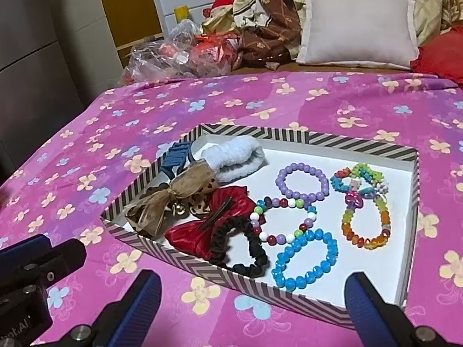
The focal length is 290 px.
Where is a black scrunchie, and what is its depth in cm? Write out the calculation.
Location: (238, 223)
Edges: (214, 233), (265, 253)
Apparent size = √((265 − 214)² + (253 − 233)²) = 55 px
Actual size ≈ 5.5 cm
Distance from the camera = focal length × actual size ÷ apparent size = 290 × 5.5 ÷ 55 = 29.0 cm
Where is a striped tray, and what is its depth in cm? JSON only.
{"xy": [326, 311], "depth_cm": 19.5}
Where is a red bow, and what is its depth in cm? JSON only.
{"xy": [192, 238], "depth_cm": 28.3}
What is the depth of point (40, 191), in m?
0.484
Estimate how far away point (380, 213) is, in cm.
28.5
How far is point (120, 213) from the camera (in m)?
0.338
